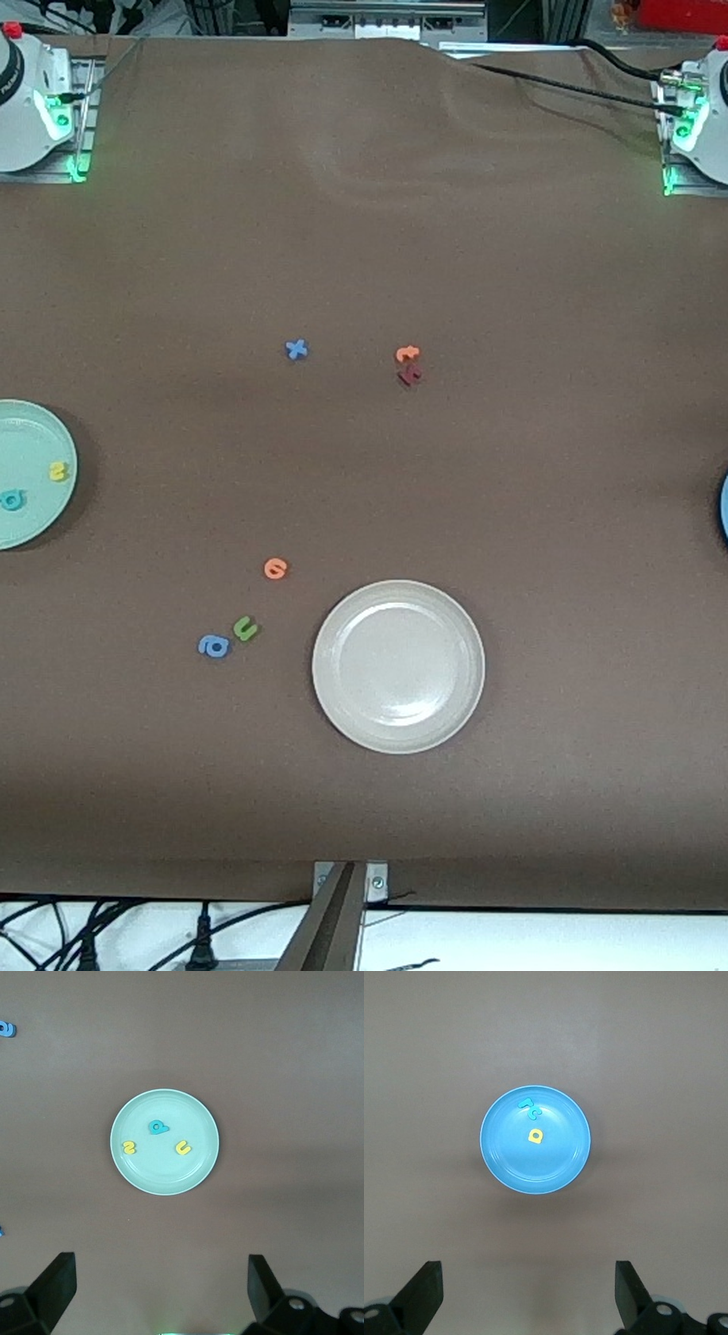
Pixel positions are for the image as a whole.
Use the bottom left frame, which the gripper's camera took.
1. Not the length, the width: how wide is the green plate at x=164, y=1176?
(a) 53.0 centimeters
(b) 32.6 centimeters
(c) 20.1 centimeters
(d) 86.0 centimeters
c
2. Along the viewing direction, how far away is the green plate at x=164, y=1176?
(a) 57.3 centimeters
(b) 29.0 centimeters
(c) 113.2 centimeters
a
